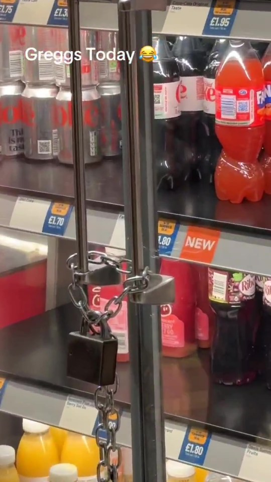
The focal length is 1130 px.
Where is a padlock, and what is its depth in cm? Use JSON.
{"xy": [92, 358], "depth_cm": 106.5}
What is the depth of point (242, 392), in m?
1.60
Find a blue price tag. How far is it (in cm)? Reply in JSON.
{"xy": [194, 446], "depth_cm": 149.3}
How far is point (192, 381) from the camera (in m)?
1.64
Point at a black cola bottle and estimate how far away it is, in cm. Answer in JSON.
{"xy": [166, 115], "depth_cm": 161.4}
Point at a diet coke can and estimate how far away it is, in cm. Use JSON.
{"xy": [87, 124], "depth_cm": 175.1}
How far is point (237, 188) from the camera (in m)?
1.60
